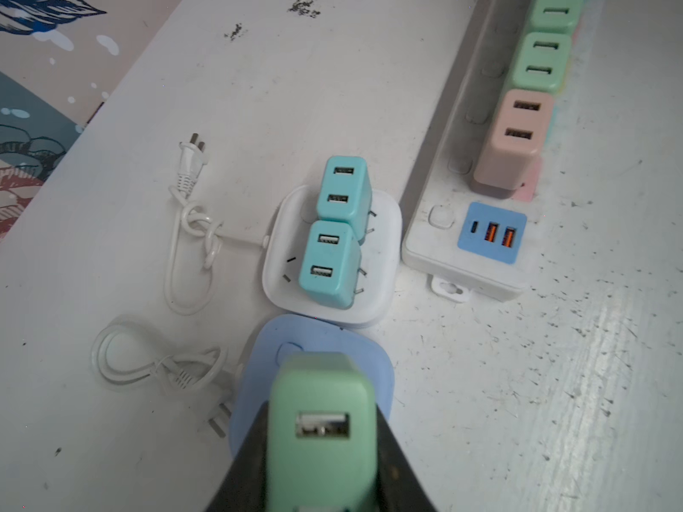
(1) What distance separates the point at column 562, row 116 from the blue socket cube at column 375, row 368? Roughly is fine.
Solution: 206 mm
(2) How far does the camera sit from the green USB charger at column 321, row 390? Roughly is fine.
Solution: 71 mm
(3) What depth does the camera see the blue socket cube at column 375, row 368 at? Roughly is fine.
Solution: 182 mm
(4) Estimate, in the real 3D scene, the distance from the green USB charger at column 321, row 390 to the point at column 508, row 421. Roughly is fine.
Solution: 171 mm
